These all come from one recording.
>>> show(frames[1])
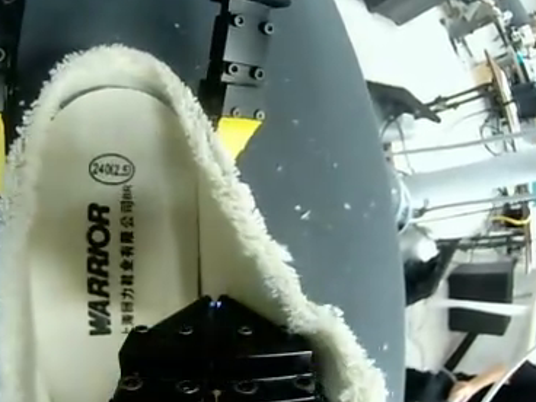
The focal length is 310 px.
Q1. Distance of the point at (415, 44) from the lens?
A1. 2284 millimeters.

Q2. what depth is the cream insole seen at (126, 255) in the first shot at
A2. 94 millimeters.

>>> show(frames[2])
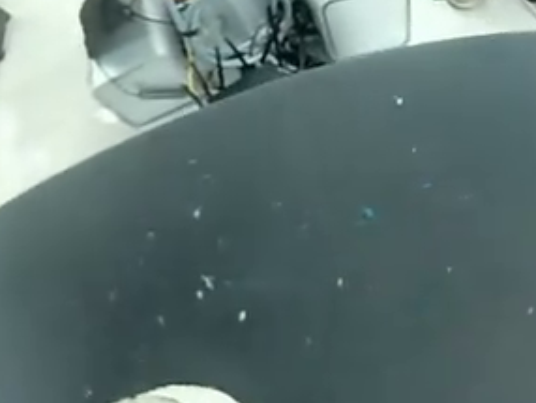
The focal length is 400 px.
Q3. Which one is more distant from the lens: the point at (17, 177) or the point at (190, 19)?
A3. The point at (17, 177).

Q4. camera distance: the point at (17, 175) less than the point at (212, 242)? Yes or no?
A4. No.

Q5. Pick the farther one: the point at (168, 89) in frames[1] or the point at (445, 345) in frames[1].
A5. The point at (445, 345) in frames[1].

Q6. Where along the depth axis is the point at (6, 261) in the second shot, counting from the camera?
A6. 237 millimeters.

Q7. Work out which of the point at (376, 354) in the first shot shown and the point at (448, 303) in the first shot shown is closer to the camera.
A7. The point at (376, 354) in the first shot shown.

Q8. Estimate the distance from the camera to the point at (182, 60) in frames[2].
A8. 913 millimeters.

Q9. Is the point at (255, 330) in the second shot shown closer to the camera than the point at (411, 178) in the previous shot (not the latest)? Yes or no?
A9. Yes.

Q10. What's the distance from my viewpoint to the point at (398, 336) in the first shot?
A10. 251 millimeters.

